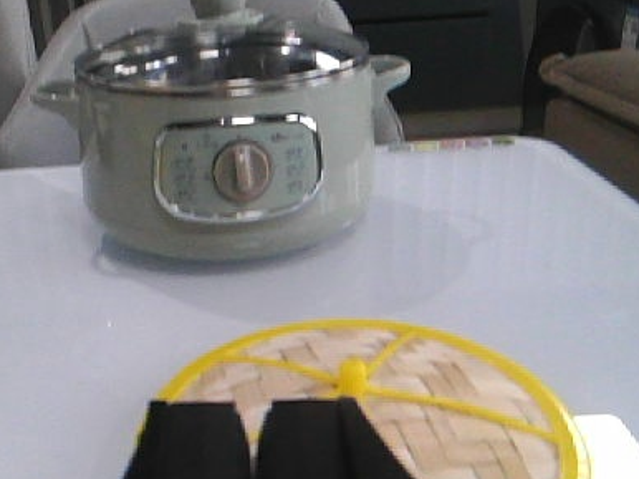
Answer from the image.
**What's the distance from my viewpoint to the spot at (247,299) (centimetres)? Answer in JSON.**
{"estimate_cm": 57.8}

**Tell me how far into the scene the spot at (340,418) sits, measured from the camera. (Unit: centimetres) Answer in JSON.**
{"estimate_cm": 11.1}

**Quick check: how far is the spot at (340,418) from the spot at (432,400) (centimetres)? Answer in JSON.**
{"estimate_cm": 29.7}

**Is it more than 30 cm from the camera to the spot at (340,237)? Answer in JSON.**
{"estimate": true}

